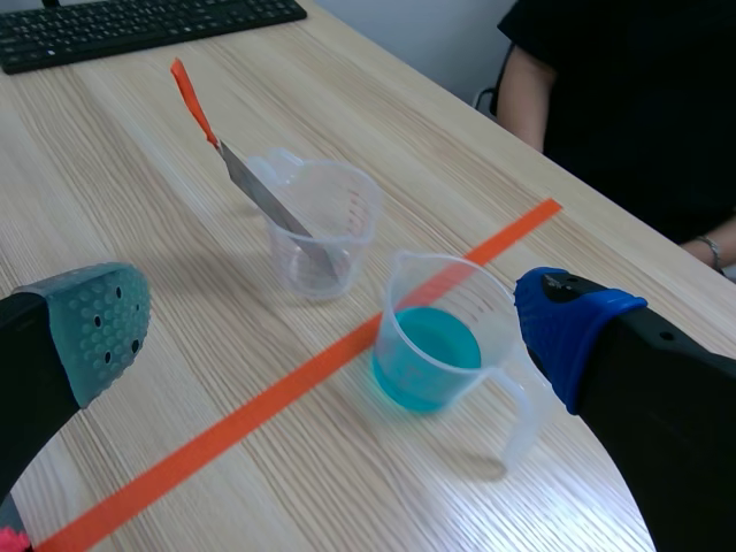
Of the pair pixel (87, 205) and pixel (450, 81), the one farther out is pixel (450, 81).
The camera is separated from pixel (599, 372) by 87 mm.
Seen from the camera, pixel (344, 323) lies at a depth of 382 mm.
